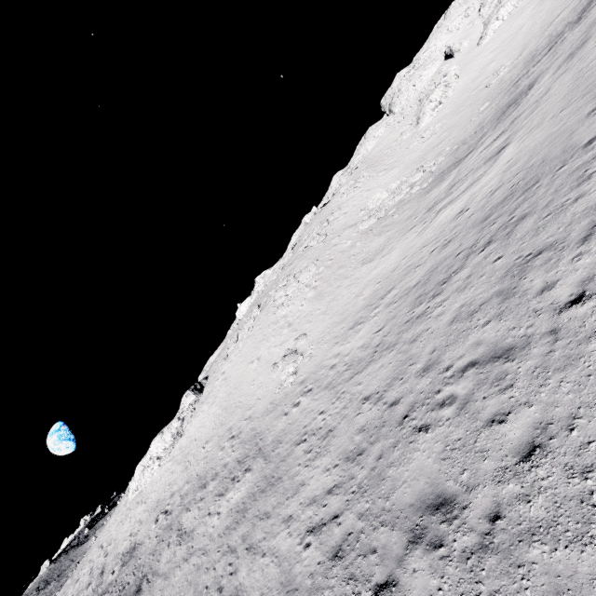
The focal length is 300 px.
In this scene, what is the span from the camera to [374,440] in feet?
33.7

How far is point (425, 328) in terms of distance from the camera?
41.0ft

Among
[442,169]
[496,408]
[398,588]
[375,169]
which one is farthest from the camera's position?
[375,169]

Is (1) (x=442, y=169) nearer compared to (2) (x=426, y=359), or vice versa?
(2) (x=426, y=359)

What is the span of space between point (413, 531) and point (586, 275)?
7.56 m

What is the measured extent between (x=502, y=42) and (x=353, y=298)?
43903mm

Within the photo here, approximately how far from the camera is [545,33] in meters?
30.8

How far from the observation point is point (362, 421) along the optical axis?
1170 centimetres

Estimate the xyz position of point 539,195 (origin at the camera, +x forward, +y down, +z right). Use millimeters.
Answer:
(11859, -4095, 9617)

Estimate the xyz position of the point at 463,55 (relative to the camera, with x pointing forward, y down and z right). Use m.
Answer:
(47.09, -38.34, 26.12)

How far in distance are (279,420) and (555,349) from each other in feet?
50.7

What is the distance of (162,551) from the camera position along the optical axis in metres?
18.4

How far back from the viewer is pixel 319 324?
2464cm

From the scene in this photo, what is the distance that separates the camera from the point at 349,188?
150 feet

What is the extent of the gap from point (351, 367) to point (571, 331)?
33.5 feet

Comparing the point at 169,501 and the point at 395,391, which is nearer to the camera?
the point at 395,391

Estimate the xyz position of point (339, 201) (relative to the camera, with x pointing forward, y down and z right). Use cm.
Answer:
(4541, -1469, 631)

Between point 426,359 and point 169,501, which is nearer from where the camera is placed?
point 426,359

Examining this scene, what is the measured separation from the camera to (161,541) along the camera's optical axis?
64.6 feet

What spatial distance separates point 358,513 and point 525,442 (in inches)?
197

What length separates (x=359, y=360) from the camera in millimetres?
15680

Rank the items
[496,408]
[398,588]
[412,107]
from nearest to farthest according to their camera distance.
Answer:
[398,588]
[496,408]
[412,107]

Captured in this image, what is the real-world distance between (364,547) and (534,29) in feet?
173
